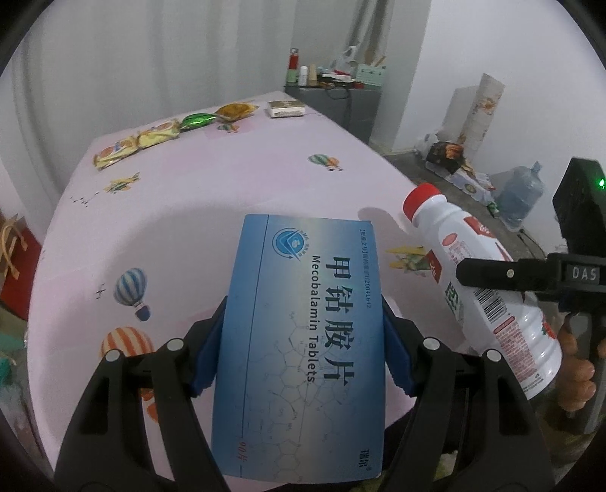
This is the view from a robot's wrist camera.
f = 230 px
> the depth at the tablet box @ 303,341 in mm?
It's roughly 92mm from the lens.
> Distance of the point at 246,136 from the lens in mm?
Looks like 384mm.
> I'd like to know the distance between the tablet box @ 303,341 and the point at 246,136. Measure in mm.
Approximately 388mm.
